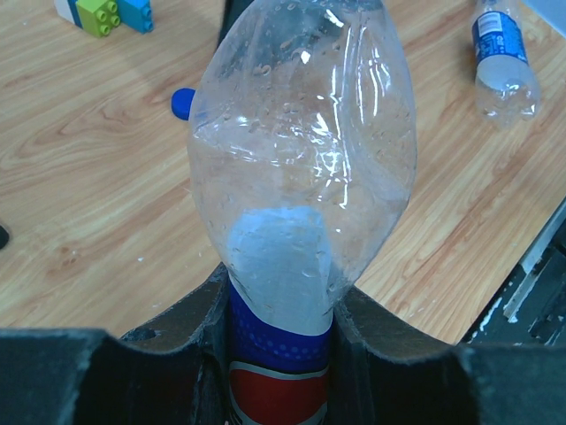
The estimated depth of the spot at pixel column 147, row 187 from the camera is 0.334 meters.
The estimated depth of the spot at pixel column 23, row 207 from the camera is 0.306 meters.
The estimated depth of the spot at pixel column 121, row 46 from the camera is 0.385 meters.
